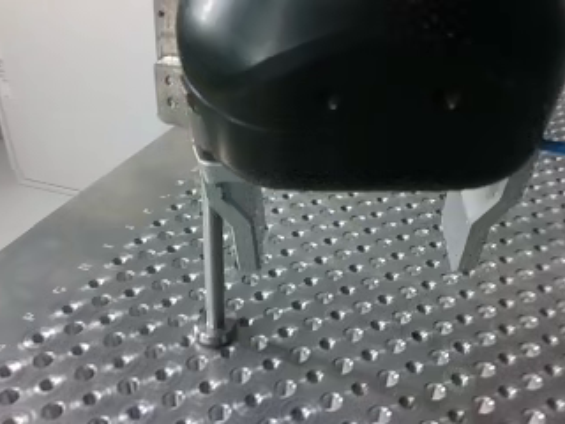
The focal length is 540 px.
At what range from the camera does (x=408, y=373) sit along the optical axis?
0.231 m

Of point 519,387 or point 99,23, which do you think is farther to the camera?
point 99,23

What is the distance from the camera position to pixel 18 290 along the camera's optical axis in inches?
10.58

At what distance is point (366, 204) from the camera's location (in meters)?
0.354

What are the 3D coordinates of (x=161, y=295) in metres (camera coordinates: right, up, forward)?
(-0.060, -0.041, 0.269)

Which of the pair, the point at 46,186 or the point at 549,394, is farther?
the point at 46,186

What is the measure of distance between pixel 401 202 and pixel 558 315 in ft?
0.403

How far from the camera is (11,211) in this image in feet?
5.268

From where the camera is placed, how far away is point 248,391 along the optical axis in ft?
0.724

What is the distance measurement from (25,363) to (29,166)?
5.275 ft

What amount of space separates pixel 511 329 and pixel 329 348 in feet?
0.304

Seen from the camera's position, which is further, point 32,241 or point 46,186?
point 46,186

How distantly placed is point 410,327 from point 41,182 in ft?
5.440

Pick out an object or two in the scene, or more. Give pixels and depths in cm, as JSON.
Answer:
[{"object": "post", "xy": [216, 265], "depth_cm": 22.6}]

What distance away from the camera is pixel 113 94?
143.9cm

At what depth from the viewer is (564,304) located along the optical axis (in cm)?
27.7

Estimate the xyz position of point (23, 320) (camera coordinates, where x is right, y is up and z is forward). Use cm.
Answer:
(-11.7, -5.0, 25.2)

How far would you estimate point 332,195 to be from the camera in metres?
0.359
